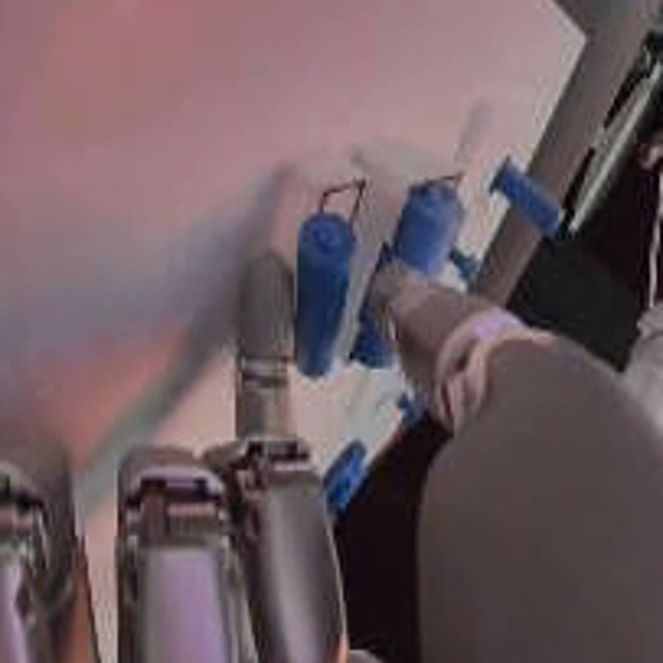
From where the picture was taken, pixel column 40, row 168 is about 65 millimeters away.
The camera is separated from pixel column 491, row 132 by 217 millimeters.
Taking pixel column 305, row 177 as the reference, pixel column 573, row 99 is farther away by 221 millimeters.
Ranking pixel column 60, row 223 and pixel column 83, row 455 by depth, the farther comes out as pixel column 83, row 455.
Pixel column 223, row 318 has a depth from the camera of 129 millimeters.
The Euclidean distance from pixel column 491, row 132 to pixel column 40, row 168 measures 211 millimeters.
